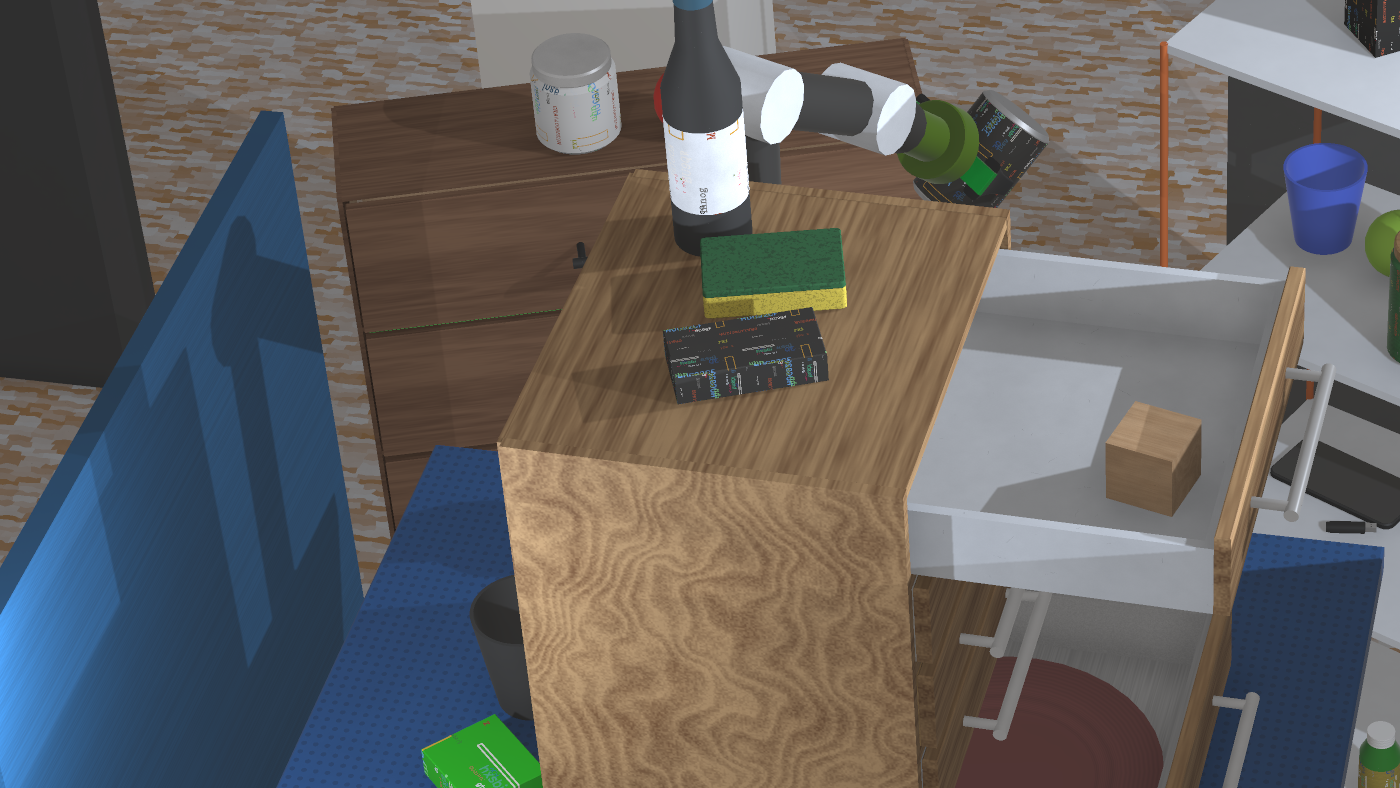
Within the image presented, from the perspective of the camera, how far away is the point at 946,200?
3.580m

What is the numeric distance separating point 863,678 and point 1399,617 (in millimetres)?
1381

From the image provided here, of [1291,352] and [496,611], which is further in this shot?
[496,611]

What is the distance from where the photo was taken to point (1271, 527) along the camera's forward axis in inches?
170.21

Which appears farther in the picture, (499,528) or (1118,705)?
(499,528)

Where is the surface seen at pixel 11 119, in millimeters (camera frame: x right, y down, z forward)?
(-838, -334, 4935)

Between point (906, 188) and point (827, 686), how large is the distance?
121.1cm

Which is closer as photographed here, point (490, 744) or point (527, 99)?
point (490, 744)

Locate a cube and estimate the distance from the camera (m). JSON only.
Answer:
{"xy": [1153, 458], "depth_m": 2.901}

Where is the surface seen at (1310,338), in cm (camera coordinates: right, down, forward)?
(61.2, -5.6, 406.2)

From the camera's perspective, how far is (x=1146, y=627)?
3288mm

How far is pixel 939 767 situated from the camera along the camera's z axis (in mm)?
3023

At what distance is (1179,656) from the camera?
129.84 inches

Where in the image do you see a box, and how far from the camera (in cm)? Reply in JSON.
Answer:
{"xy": [745, 355], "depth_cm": 293.5}

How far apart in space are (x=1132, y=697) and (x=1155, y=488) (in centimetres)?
40.1

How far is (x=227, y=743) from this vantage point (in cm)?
345.3

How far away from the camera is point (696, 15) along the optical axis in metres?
2.953

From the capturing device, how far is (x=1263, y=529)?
4322 mm

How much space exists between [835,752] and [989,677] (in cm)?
21.1
